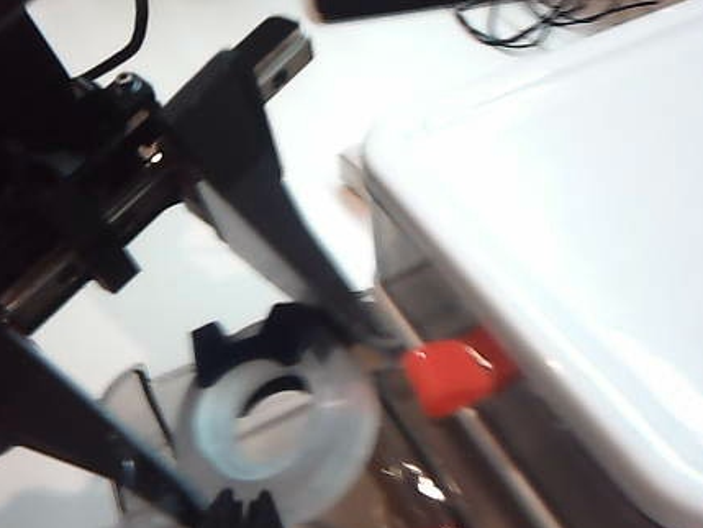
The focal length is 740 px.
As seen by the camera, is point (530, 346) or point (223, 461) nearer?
point (530, 346)

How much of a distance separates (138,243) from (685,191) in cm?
43.0

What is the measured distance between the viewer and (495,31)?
2.257 feet

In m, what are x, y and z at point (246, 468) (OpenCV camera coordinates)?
(-0.024, 0.047, 0.172)

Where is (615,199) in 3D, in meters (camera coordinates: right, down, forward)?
(0.062, -0.015, 0.178)

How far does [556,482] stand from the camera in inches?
6.94

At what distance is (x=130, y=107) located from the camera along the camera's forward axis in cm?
18.5

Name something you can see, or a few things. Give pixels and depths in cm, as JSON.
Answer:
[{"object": "tape", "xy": [277, 422], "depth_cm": 17.6}]

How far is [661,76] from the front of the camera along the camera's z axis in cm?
20.6

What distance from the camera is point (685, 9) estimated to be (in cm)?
22.4

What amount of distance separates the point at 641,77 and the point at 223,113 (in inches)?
4.48

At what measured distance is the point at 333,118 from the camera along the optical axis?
2.040 ft

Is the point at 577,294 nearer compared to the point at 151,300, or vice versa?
the point at 577,294

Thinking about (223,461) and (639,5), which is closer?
(223,461)

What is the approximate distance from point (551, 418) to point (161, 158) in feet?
0.378

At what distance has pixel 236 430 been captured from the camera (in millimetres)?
178

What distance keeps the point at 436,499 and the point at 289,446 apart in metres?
0.105

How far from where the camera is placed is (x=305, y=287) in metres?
0.176
